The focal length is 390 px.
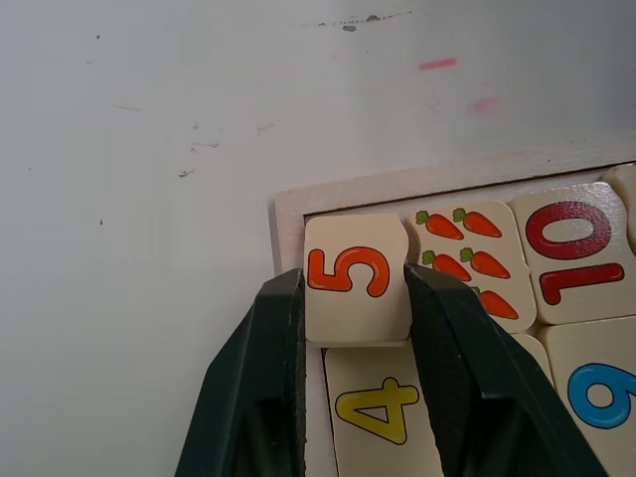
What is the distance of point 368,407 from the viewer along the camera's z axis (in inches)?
3.95

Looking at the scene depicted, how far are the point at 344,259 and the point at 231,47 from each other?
0.09 m

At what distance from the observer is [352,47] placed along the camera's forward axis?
5.03 inches

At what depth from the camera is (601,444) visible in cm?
9.2

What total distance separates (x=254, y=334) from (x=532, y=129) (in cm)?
9.9

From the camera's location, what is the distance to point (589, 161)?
10.9 centimetres

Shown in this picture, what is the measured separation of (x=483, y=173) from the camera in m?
0.11

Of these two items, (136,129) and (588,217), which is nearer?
(588,217)

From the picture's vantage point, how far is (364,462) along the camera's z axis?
0.10 metres

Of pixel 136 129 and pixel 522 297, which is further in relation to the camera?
pixel 136 129

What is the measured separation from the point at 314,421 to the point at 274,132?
0.09 meters

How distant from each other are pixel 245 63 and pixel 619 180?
11.8 cm

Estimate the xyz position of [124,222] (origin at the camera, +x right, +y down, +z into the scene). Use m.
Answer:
(-0.062, -0.005, 0.122)

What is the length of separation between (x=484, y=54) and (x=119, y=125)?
0.12 m

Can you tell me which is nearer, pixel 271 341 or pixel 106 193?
pixel 271 341

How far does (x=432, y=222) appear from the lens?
10.8 centimetres

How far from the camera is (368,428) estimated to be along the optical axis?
0.326ft

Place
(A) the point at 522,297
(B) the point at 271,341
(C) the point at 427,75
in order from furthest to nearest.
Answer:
(C) the point at 427,75 > (A) the point at 522,297 > (B) the point at 271,341

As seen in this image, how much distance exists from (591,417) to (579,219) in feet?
0.16

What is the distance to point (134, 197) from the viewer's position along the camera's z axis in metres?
0.12

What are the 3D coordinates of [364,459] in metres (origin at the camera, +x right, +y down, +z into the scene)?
(0.011, 0.056, 0.098)

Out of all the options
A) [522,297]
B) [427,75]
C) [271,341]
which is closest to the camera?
[271,341]

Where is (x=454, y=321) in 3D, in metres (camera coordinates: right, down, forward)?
(0.025, 0.015, 0.071)
